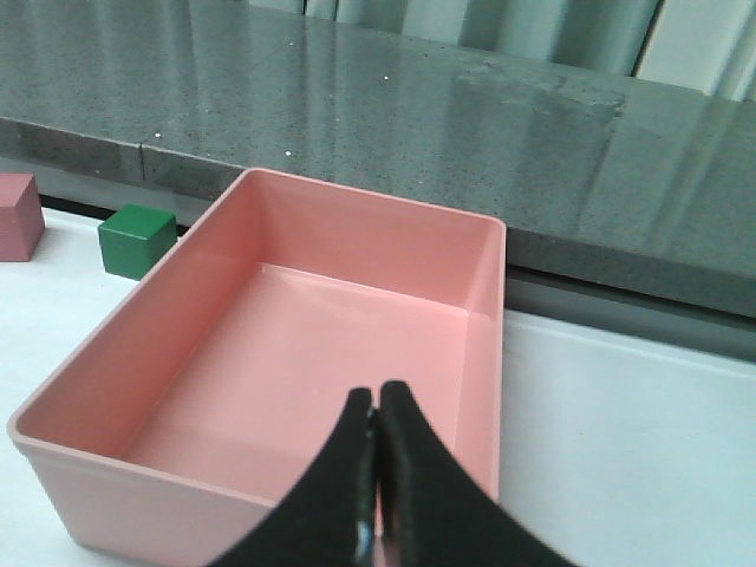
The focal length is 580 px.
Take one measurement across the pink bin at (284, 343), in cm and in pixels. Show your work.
Real span ≈ 25.2 cm
Opposite edges: (63, 364), (501, 375)
Apparent span = √((501 - 63)² + (375 - 364)²) = 438 px
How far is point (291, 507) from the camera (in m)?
0.073
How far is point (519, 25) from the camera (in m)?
1.067
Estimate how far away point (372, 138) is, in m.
0.652
